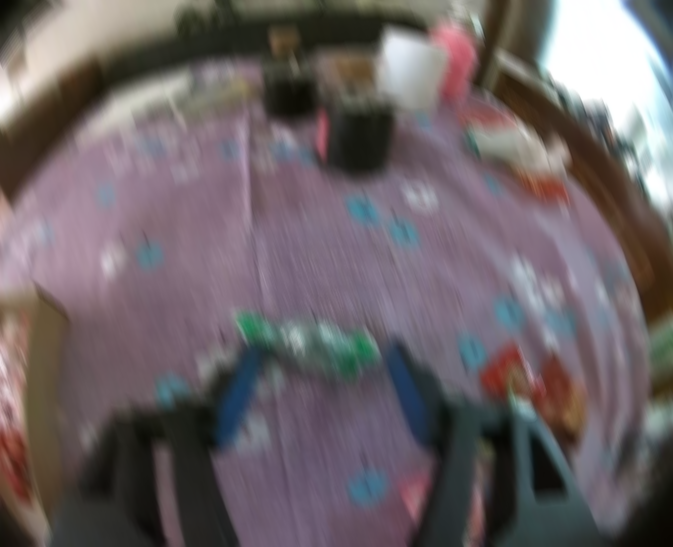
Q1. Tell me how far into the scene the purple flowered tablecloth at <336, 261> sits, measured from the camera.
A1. 150 mm.

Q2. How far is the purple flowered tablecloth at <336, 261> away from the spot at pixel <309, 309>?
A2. 34 mm.

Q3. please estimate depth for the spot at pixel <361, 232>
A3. 162 mm.

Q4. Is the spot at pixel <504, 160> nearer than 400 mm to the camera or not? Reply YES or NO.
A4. YES.

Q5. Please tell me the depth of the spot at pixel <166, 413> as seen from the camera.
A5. 62 mm.

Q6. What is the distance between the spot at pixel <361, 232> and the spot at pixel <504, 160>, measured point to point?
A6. 201 mm.

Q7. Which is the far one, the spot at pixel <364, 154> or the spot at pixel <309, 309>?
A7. The spot at pixel <364, 154>.

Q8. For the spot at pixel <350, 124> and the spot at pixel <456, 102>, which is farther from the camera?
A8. The spot at pixel <456, 102>.

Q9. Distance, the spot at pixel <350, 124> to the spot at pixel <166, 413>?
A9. 190 mm.

